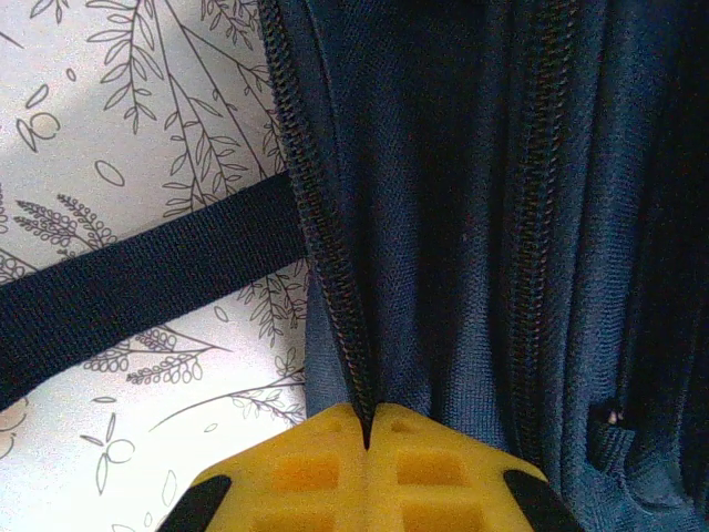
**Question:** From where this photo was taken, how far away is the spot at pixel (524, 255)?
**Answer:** 8.7 centimeters

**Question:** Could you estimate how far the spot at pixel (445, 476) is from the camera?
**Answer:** 7.1 centimeters

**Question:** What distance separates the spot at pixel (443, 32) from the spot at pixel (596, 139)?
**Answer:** 4.5 centimeters

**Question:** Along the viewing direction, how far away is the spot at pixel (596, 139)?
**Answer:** 8.0 centimeters

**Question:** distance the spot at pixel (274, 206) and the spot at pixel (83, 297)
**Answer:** 5.4 centimeters

